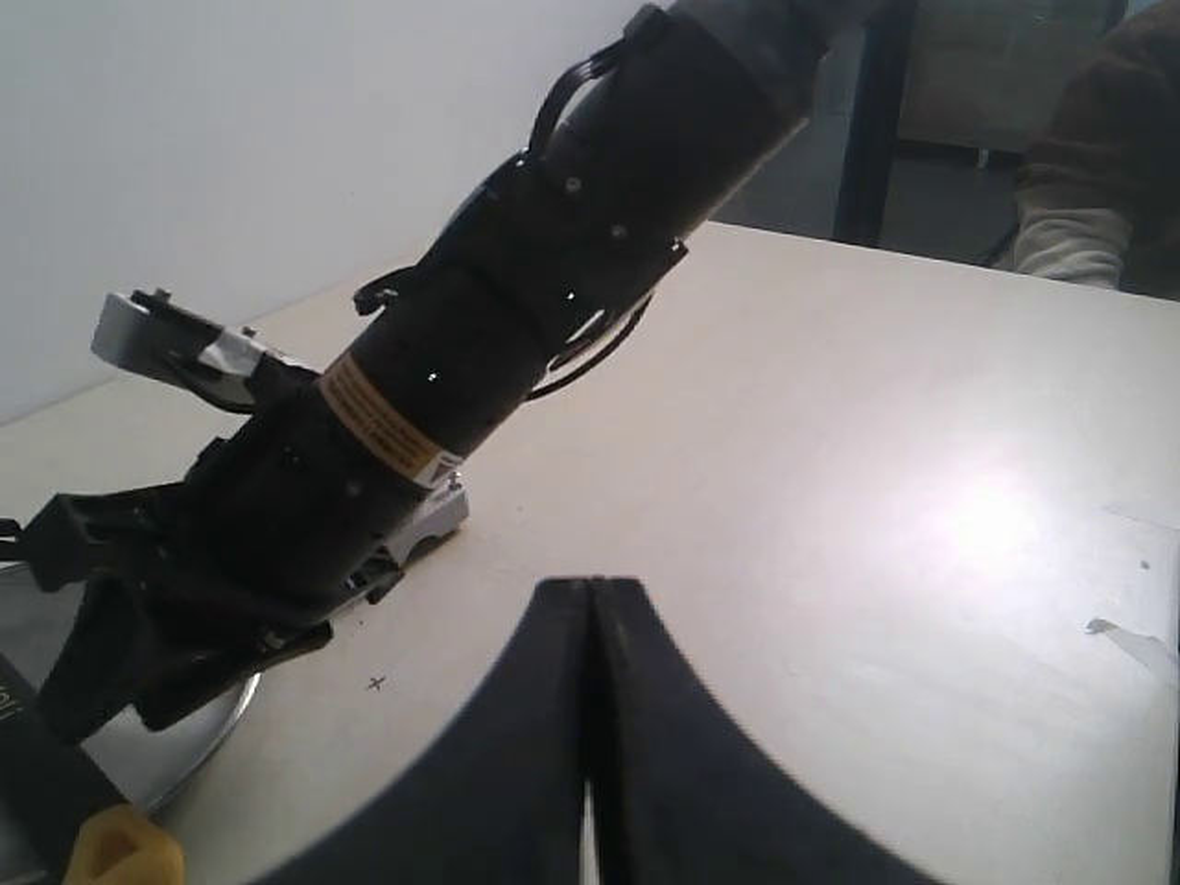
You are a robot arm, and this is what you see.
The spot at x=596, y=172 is 245mm above the tabletop.
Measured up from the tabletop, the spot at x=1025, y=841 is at 0mm.
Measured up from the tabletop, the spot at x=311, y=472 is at 158mm.
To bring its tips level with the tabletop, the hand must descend 232mm.
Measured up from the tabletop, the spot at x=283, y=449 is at 164mm.
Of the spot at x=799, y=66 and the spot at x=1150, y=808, the spot at x=1150, y=808 is lower.
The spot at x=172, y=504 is 144mm above the tabletop.
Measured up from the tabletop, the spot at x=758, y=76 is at 272mm.
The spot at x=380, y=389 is 180mm above the tabletop.
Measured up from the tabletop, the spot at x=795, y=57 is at 276mm.
